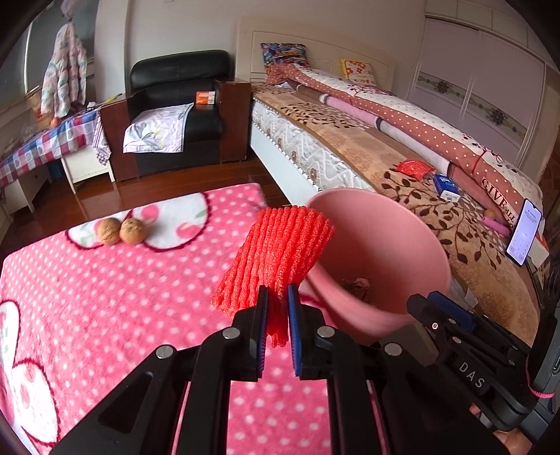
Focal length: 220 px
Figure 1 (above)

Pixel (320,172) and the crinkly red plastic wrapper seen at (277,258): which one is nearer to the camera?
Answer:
crinkly red plastic wrapper seen at (277,258)
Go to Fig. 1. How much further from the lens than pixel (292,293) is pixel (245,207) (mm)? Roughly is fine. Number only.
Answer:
196
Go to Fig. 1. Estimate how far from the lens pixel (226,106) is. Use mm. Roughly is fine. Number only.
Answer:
1102
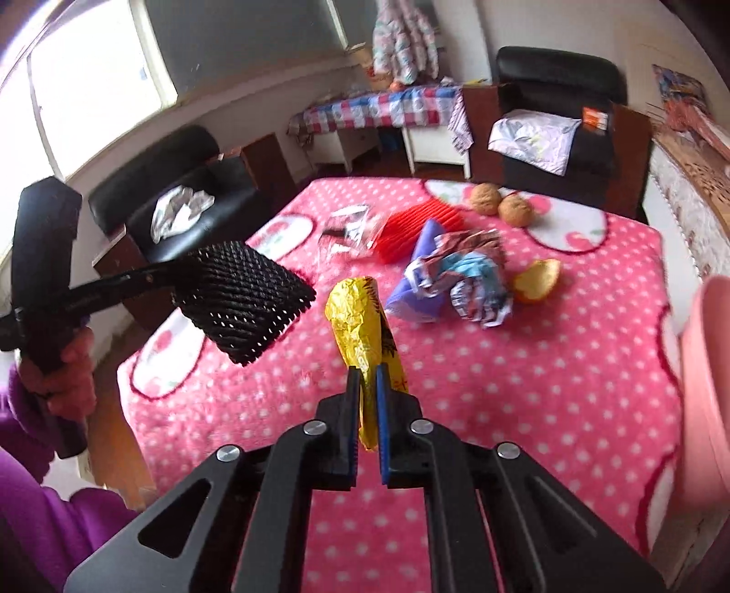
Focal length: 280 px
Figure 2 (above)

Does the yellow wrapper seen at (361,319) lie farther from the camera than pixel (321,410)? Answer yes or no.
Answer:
yes
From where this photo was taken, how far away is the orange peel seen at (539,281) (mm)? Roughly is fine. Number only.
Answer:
196
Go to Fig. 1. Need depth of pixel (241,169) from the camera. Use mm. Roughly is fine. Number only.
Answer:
1348
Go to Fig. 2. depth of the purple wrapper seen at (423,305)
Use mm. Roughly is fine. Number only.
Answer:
202
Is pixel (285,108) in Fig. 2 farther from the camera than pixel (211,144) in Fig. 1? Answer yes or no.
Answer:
yes
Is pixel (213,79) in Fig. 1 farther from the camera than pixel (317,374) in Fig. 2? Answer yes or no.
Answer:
yes
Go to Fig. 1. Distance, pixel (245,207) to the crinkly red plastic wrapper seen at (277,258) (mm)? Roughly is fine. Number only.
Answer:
190
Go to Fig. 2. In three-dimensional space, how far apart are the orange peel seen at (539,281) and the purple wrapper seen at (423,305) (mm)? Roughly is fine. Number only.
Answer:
100
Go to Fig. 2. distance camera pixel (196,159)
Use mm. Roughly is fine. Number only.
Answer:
1184
